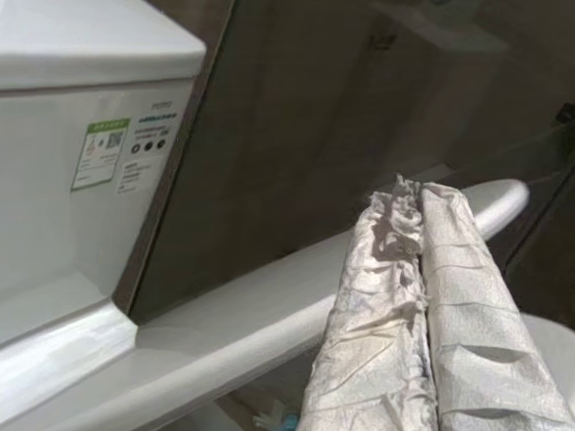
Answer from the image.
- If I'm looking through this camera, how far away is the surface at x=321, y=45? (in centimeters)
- 117.8 cm
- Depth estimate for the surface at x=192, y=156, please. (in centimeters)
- 105.7 cm
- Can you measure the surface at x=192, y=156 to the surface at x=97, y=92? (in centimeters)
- 53.5 cm
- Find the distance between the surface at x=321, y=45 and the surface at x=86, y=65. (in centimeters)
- 74.0 cm
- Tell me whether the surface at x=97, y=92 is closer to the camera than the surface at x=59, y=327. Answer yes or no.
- yes
